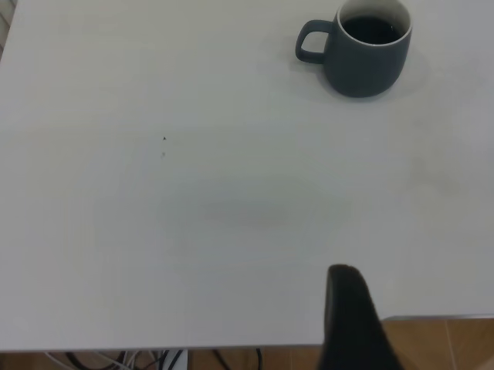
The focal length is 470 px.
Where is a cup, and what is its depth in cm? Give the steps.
Pixel: (367, 49)
Edges: (296, 48), (408, 48)
Size in pixels = 408 - 296 = 112 px
Real size: about 12.7 cm
Distance from the camera = focal length * real size / size in pixels = 470 * 12.7 / 112 = 53.3 cm
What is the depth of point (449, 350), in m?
1.101
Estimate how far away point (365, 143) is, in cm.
53.2
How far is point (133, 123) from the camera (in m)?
0.554
